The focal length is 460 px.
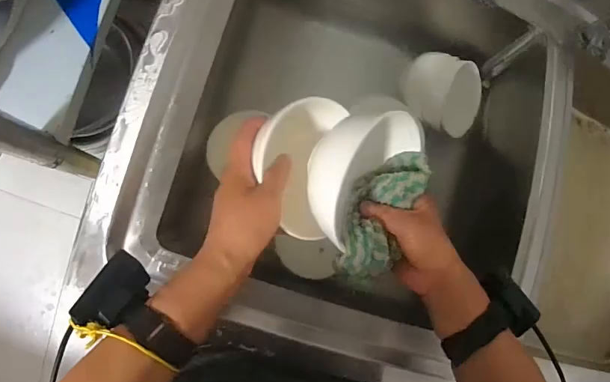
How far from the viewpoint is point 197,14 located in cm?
46.6

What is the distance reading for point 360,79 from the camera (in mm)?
685

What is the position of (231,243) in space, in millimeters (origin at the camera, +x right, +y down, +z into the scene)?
(-55, 39, 342)

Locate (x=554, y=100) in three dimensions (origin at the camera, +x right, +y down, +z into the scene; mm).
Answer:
(332, -115, 531)

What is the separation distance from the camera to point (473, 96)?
0.700 m

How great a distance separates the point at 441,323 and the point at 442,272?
47 mm

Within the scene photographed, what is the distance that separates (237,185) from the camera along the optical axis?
366 mm

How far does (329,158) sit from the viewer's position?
1.164ft

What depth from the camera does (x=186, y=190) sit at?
49.3 cm

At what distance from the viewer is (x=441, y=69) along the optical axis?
0.661 meters

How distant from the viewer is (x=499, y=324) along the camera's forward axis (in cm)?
37.2

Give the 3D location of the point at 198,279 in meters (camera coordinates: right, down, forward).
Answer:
(-0.076, 0.064, 0.324)

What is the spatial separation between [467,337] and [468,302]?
3.0cm

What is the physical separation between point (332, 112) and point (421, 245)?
140 millimetres

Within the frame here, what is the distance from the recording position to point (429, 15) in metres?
0.668
